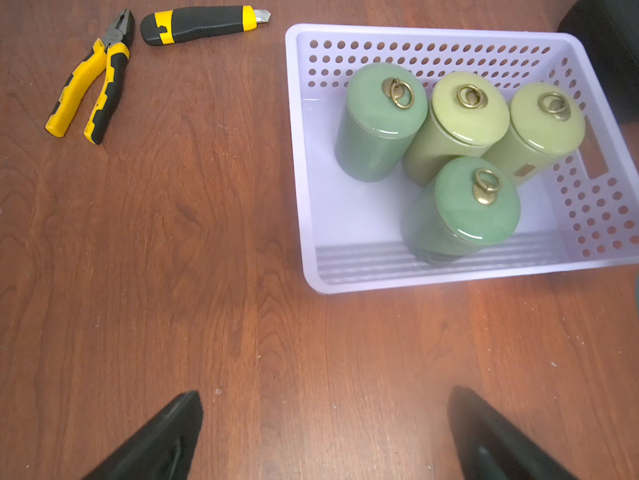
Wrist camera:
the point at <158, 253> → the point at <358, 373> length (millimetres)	234
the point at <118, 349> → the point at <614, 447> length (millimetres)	505
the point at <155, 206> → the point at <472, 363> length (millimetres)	372
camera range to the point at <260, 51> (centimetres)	36.7
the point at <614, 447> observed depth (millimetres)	263
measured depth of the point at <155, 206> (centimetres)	29.5
